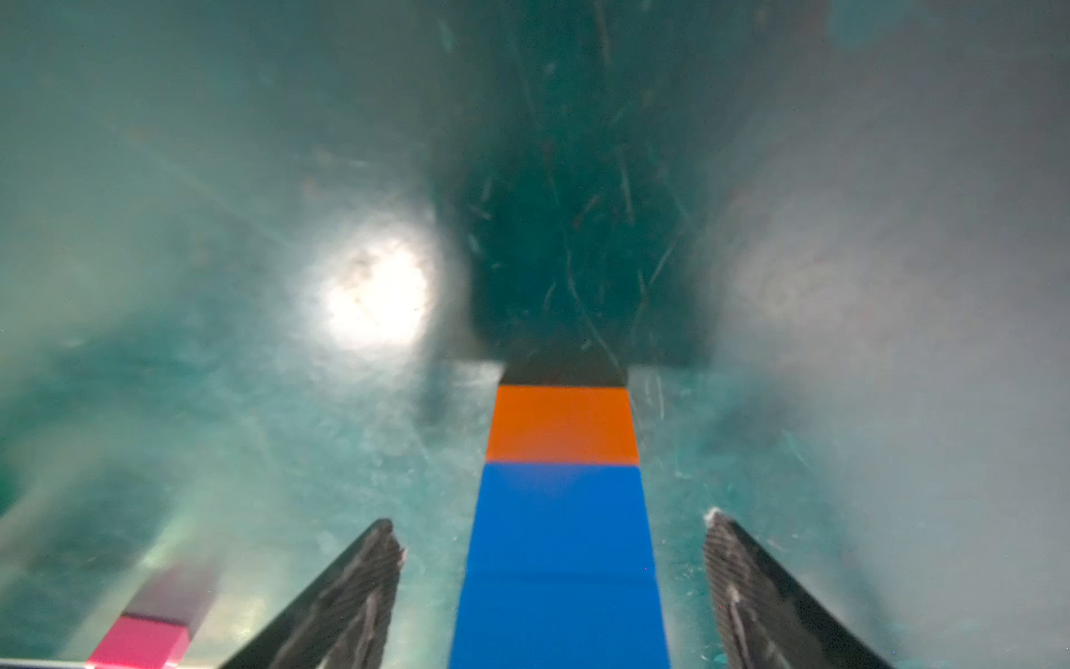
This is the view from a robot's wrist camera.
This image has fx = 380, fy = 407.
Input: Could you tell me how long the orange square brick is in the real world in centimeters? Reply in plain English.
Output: The actual length of the orange square brick is close to 3.0 centimetres.
